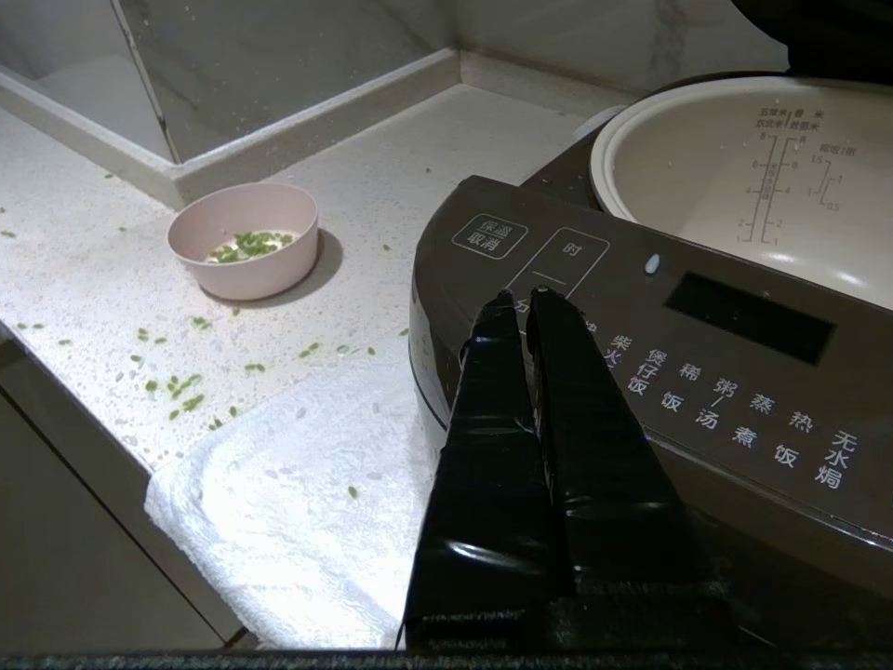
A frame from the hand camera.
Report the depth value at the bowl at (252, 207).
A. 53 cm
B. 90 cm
A
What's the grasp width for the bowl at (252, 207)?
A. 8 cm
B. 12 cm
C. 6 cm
B
